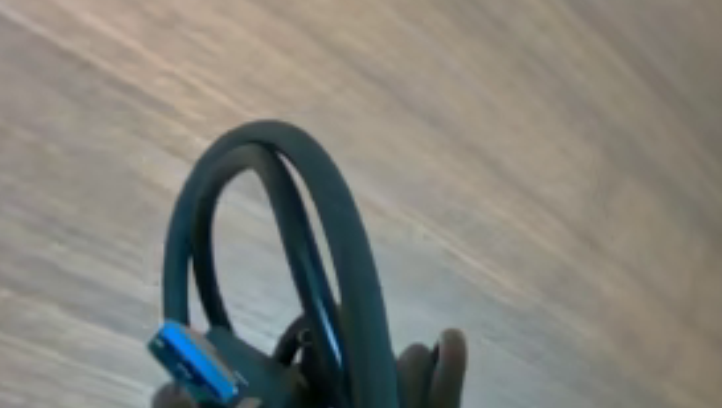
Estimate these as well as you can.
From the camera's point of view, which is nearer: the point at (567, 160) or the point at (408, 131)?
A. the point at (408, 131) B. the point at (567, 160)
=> A
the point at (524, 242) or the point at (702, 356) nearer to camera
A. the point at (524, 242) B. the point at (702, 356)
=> A
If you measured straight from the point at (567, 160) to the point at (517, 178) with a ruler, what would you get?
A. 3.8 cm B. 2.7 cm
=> A
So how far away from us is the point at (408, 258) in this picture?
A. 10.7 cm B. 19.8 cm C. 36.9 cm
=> C
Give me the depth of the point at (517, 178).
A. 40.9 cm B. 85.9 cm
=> A
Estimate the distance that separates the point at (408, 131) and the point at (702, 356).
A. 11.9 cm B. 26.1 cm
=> B
